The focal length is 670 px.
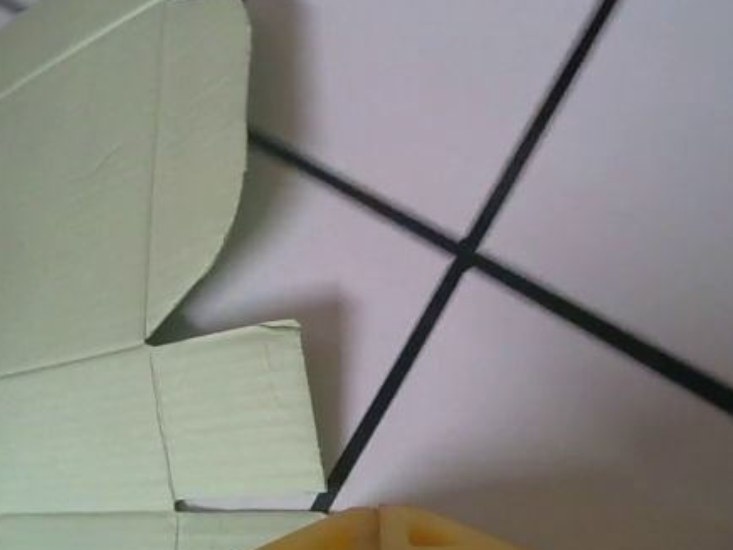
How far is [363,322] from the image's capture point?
0.448 ft

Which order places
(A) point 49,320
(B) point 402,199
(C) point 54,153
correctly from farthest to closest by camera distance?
(C) point 54,153 → (A) point 49,320 → (B) point 402,199

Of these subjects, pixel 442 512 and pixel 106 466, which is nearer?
pixel 442 512

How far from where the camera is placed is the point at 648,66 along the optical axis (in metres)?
0.115

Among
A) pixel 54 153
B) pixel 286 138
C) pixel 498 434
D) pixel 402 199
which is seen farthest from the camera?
pixel 54 153

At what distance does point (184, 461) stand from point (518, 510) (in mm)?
80

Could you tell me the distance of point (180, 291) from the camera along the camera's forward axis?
0.157 m

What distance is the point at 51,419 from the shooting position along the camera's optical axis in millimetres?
180

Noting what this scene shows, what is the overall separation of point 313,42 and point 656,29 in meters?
0.080

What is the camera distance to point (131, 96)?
194mm

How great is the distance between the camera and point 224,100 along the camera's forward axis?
166mm

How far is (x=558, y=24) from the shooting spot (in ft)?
0.416

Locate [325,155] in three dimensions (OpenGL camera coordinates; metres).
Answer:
(-0.009, 0.027, -0.153)

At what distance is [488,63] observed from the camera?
0.438 feet

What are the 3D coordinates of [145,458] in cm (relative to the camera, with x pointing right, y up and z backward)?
(-5.3, -4.4, -15.9)

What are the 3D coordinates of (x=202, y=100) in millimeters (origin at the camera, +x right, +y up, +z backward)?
(-42, 45, -172)

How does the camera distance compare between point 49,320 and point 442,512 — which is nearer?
point 442,512

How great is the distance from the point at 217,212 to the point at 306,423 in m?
0.054

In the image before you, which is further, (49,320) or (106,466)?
(49,320)

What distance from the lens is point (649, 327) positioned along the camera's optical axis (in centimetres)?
10.6

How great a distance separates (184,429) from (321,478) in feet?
0.129

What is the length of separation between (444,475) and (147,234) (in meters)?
0.101

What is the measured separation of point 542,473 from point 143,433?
0.317 ft
